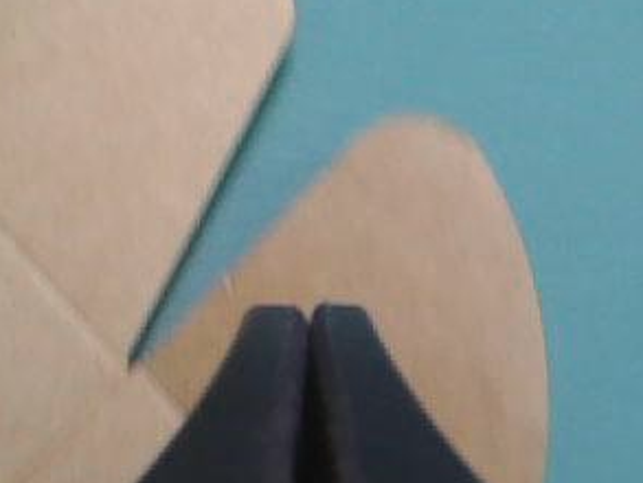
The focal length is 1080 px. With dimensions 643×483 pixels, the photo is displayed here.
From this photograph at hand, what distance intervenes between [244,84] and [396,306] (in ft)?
0.23

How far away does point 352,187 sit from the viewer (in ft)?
0.94

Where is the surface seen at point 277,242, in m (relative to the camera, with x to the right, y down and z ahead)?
(-0.011, 0.000, 0.282)

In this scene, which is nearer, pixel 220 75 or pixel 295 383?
pixel 295 383

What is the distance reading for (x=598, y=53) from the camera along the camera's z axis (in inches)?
11.97

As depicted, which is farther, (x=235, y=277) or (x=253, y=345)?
(x=235, y=277)

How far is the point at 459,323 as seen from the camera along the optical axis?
281mm

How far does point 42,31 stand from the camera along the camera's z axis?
11.34 inches

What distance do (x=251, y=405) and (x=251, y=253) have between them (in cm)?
18.4

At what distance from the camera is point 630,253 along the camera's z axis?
29.0 cm

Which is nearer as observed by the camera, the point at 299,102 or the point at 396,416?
the point at 396,416

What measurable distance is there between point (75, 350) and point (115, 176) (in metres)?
0.04

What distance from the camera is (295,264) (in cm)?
28.1

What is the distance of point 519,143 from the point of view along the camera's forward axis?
295mm

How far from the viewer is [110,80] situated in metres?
0.29

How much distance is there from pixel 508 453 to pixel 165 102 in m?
0.12

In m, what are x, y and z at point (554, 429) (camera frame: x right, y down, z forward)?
(0.057, 0.045, 0.278)

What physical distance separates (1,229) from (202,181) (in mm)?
52

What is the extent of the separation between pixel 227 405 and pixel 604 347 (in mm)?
204

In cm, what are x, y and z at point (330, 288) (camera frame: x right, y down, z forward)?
(0.2, 1.2, 28.0)

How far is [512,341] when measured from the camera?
282mm
